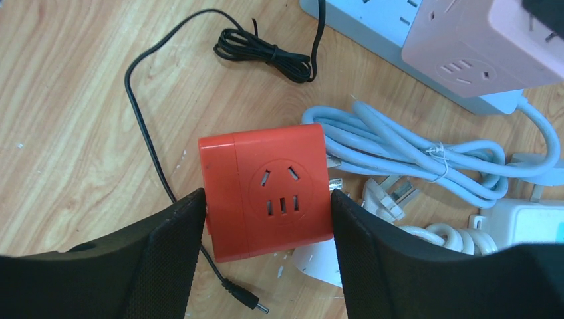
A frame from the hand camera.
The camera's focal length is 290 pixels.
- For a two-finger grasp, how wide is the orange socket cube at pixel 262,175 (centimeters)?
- 5.4 cm.
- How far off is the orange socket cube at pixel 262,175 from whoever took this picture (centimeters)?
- 12.3 cm.
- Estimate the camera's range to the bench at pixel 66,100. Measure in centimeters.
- 16.0 cm.
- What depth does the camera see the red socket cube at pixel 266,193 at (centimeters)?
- 12.5 cm.
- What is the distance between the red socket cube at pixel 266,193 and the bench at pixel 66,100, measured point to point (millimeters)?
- 129 mm.
